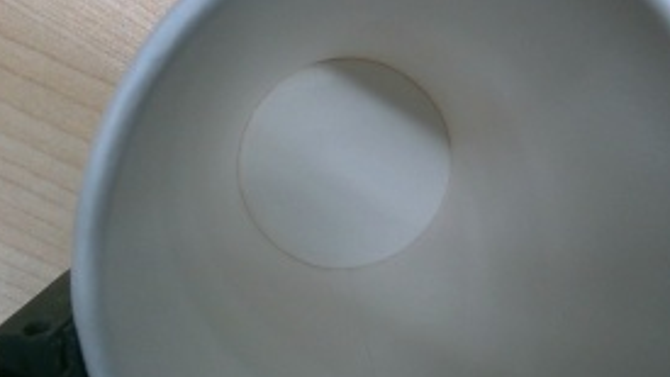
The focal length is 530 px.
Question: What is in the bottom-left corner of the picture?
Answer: Part of a black gripper

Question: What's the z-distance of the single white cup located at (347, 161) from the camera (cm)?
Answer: 14.4 centimetres

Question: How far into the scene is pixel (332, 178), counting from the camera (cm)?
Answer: 14.5 centimetres

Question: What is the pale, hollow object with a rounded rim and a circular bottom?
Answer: It is an empty white cup, seen from above.

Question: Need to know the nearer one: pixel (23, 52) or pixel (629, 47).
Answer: pixel (629, 47)

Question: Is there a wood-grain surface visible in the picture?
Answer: Yes, a light wood-grain surface is visible on the left side.

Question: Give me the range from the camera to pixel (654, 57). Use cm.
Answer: 6.8 centimetres

